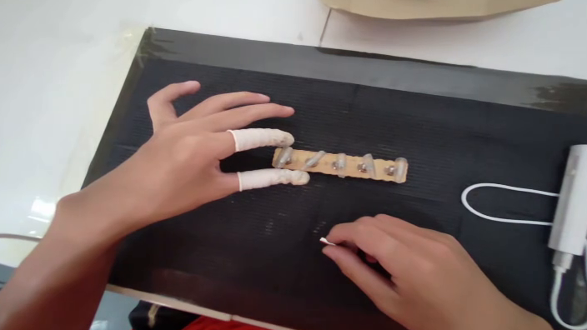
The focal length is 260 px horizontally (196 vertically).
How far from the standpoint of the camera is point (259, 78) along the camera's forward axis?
243 mm

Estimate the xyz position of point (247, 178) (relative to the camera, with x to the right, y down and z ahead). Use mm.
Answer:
(-35, 13, 193)

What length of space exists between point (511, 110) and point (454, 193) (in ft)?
0.350

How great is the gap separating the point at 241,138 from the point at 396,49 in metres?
0.188

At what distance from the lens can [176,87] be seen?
0.606 feet

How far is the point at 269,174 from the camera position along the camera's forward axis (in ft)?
0.642

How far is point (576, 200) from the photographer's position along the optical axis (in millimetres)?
200

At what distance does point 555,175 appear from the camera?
21.7 centimetres

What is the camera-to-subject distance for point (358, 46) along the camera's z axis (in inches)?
9.34

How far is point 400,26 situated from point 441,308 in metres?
0.288

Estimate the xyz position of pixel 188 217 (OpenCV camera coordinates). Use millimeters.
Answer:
(-96, 63, 240)

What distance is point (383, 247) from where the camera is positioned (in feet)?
0.534

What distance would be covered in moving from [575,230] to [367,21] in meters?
0.283

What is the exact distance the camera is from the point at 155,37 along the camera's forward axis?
255 mm

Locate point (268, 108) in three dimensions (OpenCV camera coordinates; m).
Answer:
(-0.019, -0.057, 0.194)

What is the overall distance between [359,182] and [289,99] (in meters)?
0.119

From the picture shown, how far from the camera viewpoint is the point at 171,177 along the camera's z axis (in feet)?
0.504

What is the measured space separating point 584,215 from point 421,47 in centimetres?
21.9
